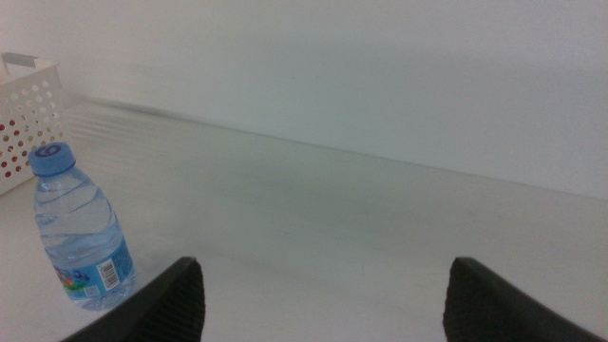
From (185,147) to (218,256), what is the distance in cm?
25.7

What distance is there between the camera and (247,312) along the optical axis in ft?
1.36

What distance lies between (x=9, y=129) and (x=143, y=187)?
0.606 feet

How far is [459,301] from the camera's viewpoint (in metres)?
0.11

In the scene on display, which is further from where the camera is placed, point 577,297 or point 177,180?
point 177,180

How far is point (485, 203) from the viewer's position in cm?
54.6

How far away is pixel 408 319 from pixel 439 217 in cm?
16.5

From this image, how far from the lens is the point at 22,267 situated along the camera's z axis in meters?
0.47

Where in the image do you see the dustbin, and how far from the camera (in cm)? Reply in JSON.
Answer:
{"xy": [28, 100], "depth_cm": 57.8}

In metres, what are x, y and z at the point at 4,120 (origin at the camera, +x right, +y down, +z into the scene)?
(-0.384, -0.065, 0.552)

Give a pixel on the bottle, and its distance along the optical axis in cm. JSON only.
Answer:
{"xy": [82, 237], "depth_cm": 36.3}

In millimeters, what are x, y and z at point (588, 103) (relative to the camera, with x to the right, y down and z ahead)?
(332, -79, 503)

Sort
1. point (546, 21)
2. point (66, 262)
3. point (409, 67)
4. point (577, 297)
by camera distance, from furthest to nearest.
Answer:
point (409, 67), point (546, 21), point (577, 297), point (66, 262)

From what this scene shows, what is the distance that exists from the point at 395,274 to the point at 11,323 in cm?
38.0

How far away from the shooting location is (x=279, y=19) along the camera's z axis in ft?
1.99

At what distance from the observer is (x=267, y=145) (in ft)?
2.23

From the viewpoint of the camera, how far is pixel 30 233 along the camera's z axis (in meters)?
0.52

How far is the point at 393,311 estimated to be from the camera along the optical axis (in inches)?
16.14

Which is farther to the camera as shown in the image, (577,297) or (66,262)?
(577,297)
